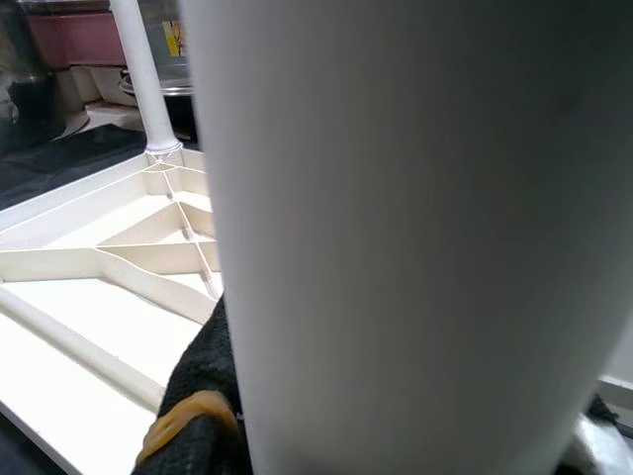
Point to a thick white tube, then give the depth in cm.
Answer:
(415, 237), 4.9 cm

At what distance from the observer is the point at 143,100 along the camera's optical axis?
0.424 m

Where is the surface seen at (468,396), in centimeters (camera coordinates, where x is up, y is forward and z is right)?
(-2.4, 5.7, 2.1)

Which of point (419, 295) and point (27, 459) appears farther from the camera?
point (27, 459)

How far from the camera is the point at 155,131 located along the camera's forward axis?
1.418 ft

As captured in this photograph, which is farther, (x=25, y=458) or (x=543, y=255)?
(x=25, y=458)

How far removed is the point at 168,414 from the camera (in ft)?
0.208

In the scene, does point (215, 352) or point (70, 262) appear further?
point (70, 262)

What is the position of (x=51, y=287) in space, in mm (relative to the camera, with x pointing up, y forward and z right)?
(-44, 301, -202)

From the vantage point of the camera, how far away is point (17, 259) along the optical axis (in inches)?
11.78

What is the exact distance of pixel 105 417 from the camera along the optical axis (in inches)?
8.61

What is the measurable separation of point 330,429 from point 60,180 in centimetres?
56.8

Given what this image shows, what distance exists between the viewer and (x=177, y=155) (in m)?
0.445

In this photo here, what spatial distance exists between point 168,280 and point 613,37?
0.272 metres

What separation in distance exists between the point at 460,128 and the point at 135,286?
29.4 cm

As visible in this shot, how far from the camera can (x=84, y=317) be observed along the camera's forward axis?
272 millimetres

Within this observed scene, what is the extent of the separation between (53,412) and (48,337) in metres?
0.063

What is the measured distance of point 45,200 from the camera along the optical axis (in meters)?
0.398
